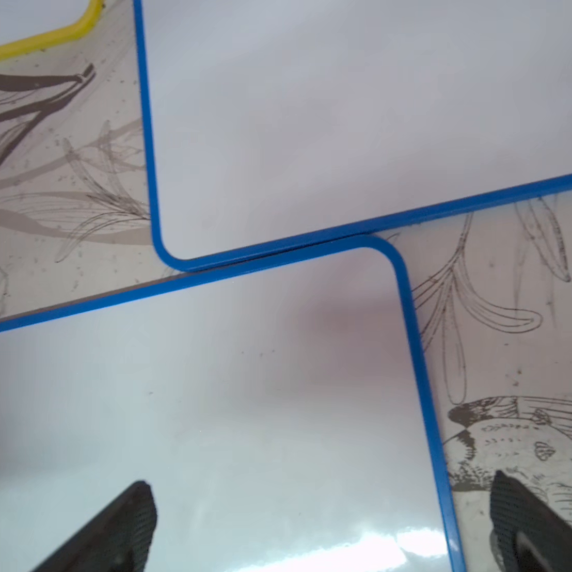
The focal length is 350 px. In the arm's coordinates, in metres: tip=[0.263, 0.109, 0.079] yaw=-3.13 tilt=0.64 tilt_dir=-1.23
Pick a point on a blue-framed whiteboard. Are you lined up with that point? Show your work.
Blue-framed whiteboard: at (236, 383)
Going straight down, the gripper lands at: (359, 440)
Offset right in the picture: about -0.064 m
Offset up in the picture: about 0.023 m
Picture right, in the arm's axes = (cos(yaw), sin(yaw)) = (cos(-3.13), sin(-3.13)) = (-1.000, -0.012)
Picture up, in the arm's axes = (-sin(yaw), cos(yaw)) = (0.012, -1.000)
Move = offset right * picture right + offset up * picture up = -0.064 * (-1.000, -0.012) + 0.023 * (0.012, -1.000) = (0.064, -0.022) m
New position = tip + move = (0.263, 0.109) + (0.064, -0.022) = (0.327, 0.087) m
Length of the move = sqrt(0.064^2 + (-0.022)^2) = 0.068 m
Lined up (within 0.02 m)? 0.068 >= 0.02, so no
